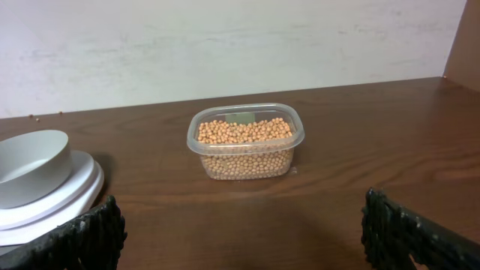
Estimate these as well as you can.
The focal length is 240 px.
Does the beans @ (244,134) lie closer than 20 cm to the tips of the claw? (Y/N)
N

